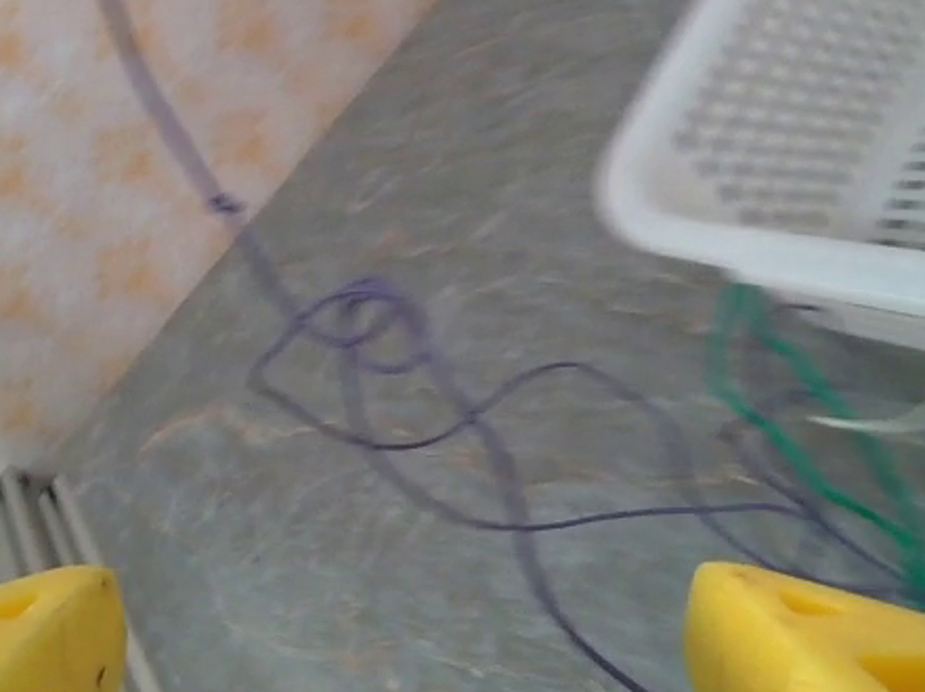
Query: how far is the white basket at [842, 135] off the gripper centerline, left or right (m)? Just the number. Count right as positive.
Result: 0.170
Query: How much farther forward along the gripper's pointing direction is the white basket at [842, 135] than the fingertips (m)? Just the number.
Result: 0.241
